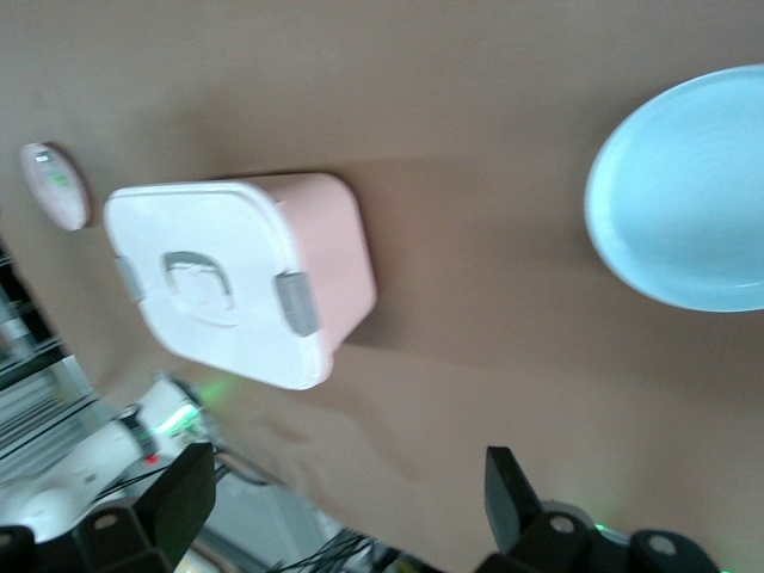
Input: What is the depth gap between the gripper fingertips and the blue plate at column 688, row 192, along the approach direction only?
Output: 0.207 metres.
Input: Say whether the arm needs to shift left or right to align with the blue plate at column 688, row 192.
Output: Right.
